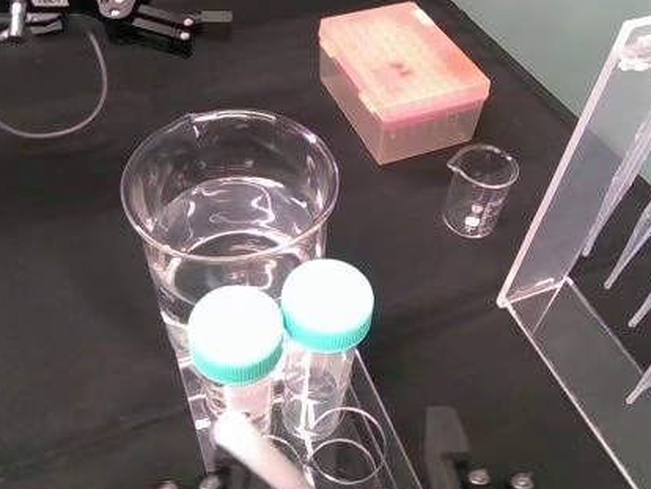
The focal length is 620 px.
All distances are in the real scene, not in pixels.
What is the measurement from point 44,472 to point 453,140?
340 millimetres

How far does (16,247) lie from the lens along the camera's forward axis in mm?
388

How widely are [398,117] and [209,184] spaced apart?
16.0 centimetres

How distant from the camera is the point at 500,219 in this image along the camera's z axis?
421mm

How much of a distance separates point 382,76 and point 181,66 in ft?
0.606

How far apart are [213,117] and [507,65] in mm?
334

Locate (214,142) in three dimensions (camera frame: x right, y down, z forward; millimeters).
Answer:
(-55, -51, 302)

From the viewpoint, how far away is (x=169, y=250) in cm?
24.1

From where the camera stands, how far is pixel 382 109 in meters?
0.412

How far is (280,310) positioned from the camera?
22.4 centimetres

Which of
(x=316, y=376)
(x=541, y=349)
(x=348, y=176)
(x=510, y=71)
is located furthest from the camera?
(x=510, y=71)

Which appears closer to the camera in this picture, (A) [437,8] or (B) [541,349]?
(B) [541,349]

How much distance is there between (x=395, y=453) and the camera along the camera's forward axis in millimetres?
316

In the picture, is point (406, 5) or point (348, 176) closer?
point (348, 176)

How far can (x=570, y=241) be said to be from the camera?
335 millimetres

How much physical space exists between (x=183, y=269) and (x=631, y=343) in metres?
0.264

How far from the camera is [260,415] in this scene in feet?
0.813

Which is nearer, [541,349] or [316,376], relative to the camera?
[316,376]

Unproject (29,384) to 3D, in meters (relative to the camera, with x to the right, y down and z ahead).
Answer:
(-0.160, 0.076, 0.330)

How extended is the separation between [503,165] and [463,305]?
9.3cm

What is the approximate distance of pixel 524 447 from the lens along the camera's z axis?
0.322 metres

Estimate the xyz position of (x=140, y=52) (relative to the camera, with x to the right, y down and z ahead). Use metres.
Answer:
(-0.160, -0.167, 0.524)

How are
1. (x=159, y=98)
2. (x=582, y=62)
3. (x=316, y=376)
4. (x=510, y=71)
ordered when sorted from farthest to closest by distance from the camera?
(x=582, y=62), (x=510, y=71), (x=159, y=98), (x=316, y=376)
